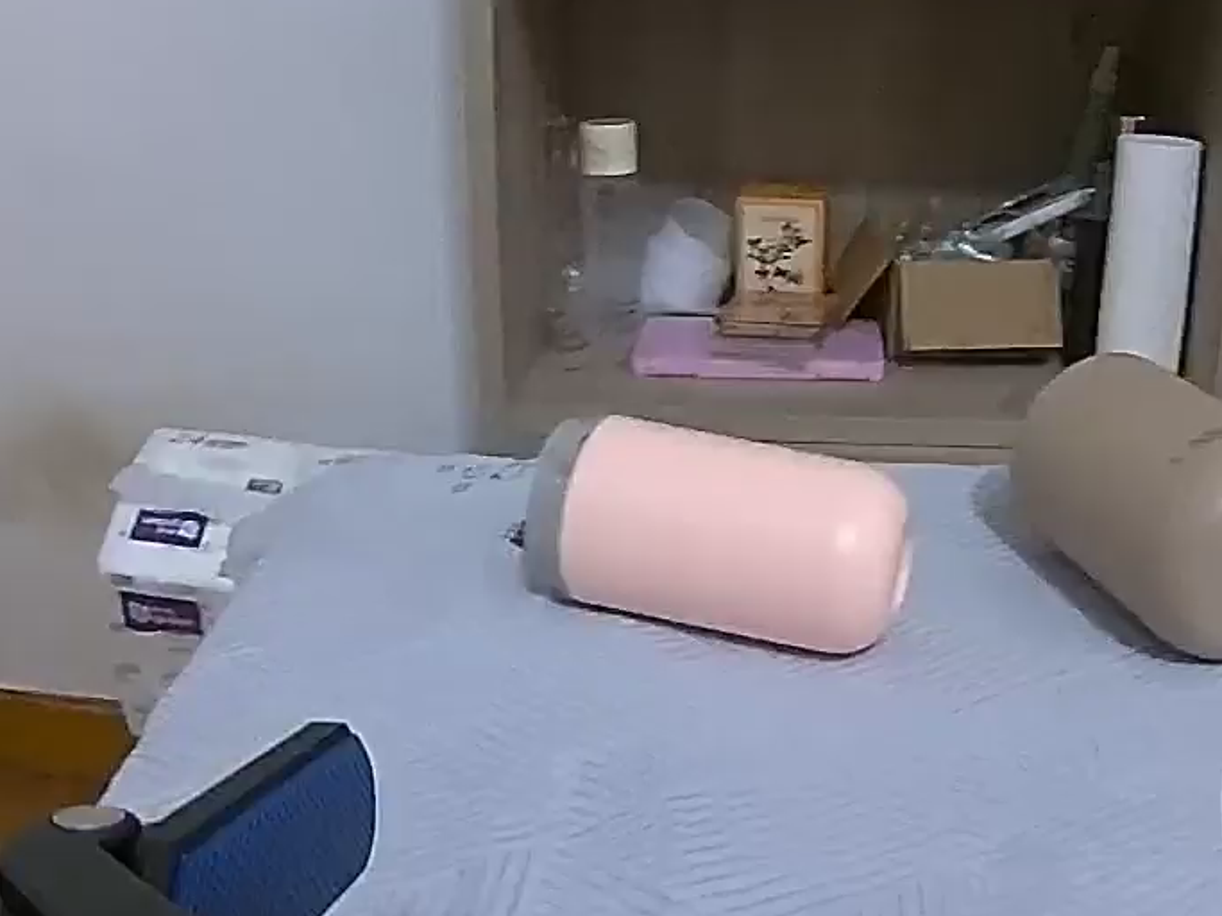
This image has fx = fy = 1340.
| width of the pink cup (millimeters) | 60 |
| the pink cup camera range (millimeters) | 407 |
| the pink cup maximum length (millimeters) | 119 |
